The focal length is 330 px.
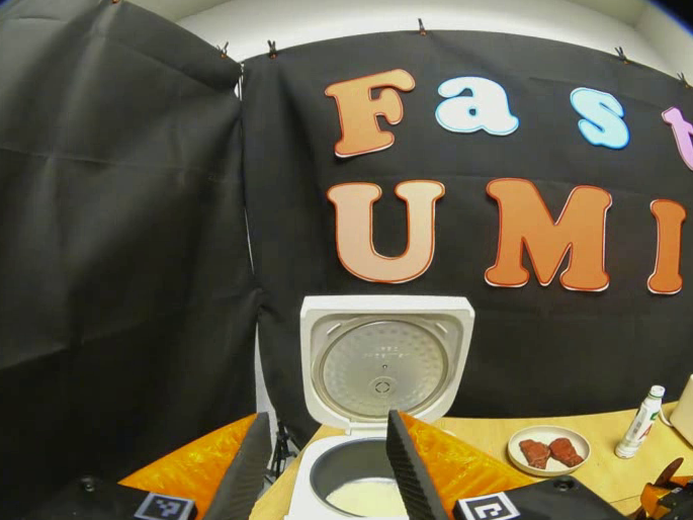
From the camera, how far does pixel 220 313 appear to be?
2.904ft

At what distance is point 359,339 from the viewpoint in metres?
0.44

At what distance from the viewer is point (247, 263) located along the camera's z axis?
40.69 inches

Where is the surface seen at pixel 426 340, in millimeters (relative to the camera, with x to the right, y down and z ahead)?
(113, 126, 430)

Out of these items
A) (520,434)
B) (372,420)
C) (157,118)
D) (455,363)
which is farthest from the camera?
(157,118)

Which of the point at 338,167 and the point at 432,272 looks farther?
the point at 338,167

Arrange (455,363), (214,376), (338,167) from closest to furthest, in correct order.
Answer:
1. (455,363)
2. (214,376)
3. (338,167)

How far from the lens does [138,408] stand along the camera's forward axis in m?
0.56

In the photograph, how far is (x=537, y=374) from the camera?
29.35 inches

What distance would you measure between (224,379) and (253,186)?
0.72m

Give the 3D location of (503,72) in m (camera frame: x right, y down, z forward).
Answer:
(0.486, -0.664, 0.750)

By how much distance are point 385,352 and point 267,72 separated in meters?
1.21

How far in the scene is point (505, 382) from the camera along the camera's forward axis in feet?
2.56

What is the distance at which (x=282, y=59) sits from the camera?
1017 millimetres

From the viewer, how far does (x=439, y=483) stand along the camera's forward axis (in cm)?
7.6

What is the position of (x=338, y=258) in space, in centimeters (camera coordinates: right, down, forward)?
(-2.4, -0.6, 98.2)

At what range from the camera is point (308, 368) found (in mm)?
444

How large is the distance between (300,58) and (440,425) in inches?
56.31

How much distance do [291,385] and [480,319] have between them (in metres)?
0.70

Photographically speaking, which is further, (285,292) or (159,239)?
(285,292)

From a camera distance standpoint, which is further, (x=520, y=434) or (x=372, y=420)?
(x=520, y=434)

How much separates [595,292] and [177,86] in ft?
4.46

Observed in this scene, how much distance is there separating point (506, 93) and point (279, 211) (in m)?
0.84
